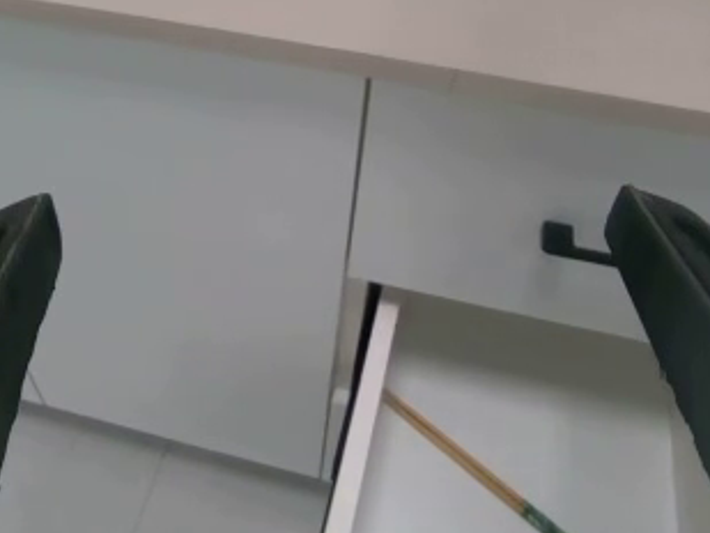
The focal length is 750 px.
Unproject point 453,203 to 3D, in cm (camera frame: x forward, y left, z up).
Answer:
(50.3, -6.3, 4.2)

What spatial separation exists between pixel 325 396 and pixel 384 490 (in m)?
0.106

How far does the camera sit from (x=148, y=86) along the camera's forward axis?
1.534ft

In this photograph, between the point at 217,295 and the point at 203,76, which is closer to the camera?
the point at 203,76

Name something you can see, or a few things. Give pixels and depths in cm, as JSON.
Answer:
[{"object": "open white drawer", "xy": [515, 495], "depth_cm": 70.8}]

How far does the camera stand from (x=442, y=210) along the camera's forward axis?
0.510 meters

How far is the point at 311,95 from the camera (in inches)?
17.68

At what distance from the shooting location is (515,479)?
71.8cm

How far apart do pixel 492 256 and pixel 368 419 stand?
14.6 centimetres

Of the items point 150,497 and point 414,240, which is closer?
point 414,240

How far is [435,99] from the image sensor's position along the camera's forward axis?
438mm

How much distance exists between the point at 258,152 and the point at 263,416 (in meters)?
0.388

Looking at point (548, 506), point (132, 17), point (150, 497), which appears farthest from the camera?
point (150, 497)

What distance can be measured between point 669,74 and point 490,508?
0.430m

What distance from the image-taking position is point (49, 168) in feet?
1.801

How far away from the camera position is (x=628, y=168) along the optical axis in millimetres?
457

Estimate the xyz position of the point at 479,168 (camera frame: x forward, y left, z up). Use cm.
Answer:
(47.5, -7.5, 6.2)

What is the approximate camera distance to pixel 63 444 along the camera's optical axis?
99.0 cm
